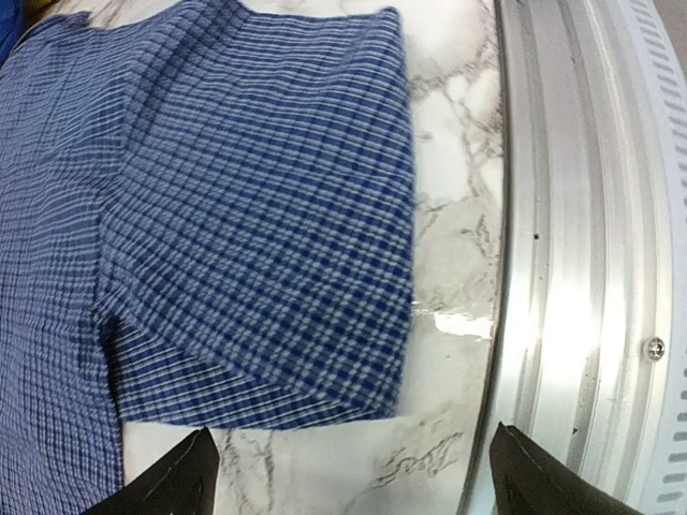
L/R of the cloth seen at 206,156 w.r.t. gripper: left
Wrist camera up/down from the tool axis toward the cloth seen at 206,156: up
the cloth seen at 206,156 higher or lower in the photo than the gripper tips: higher
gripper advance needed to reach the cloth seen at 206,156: 113 mm
